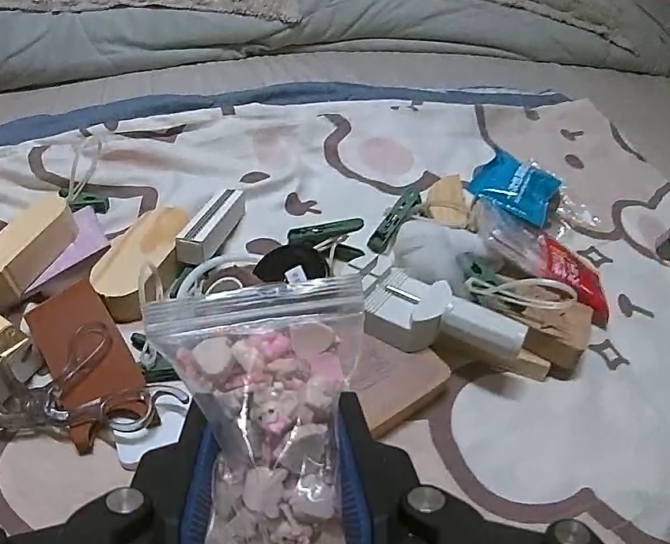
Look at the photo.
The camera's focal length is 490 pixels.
How far from the camera would you say point (103,168) is? I need it in inches. Reply in plain English.
Answer: It's roughly 14.1 inches from the lens.
How far from the camera would you say point (134,190) is? I need it in inches. Reply in plain English.
Answer: It's roughly 13.8 inches from the lens.
How far from the camera would you say point (462,114) is? I need it in inches. Reply in plain English.
Answer: It's roughly 18.9 inches from the lens.
How far from the camera would you say point (300,266) is? I need it in inches. Reply in plain English.
Answer: It's roughly 10.9 inches from the lens.
How far from the camera would you say point (475,311) is? I need it in inches. Reply in plain English.
Answer: It's roughly 9.7 inches from the lens.
How far from the camera would you say point (480,298) is? I need it in inches. Reply in plain English.
Answer: It's roughly 10.5 inches from the lens.
What distance separates point (517,266) from the camera? I need it in inches. Reply in plain English.
Answer: It's 12.0 inches away.
